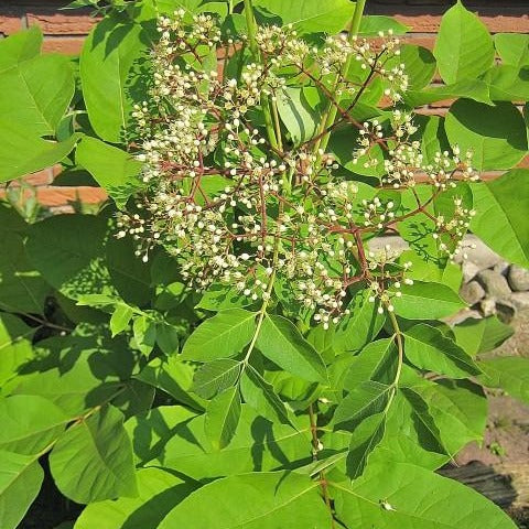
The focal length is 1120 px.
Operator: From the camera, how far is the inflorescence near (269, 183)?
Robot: 1.057 meters.
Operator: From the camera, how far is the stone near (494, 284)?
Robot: 2.076 meters.
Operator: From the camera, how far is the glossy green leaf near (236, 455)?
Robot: 1.175 meters.
